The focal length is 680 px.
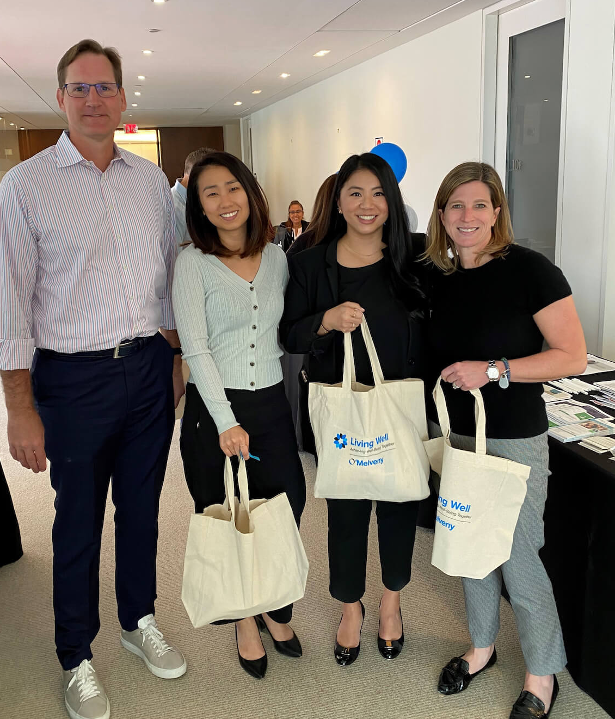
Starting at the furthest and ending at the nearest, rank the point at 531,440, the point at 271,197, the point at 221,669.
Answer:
the point at 271,197 > the point at 221,669 > the point at 531,440

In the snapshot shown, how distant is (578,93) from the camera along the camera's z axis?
4119mm

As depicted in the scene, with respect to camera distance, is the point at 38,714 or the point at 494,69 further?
the point at 494,69

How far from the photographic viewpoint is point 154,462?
224 cm

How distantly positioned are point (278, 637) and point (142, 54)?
627 centimetres

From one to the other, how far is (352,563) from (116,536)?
0.80 metres

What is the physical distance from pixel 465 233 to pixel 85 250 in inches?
42.3

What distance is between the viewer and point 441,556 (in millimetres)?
1911

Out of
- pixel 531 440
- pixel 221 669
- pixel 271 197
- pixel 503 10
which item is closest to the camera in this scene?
pixel 531 440

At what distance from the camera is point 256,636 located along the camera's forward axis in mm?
2318

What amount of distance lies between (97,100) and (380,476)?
4.49 feet

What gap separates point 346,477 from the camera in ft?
6.68

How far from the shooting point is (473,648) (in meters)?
2.22

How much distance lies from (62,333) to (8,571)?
62.0 inches

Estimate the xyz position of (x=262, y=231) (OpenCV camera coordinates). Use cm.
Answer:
(-13, -38, 204)

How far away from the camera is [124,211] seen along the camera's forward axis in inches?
80.8

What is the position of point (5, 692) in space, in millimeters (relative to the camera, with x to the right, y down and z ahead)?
(-1000, 1101, 2239)

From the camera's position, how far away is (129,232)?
205 centimetres

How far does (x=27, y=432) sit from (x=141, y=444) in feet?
1.18

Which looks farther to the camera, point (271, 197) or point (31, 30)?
point (271, 197)

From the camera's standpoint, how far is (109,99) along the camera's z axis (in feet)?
6.58

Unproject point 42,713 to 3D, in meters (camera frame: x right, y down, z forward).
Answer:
(-0.84, 1.12, 2.14)
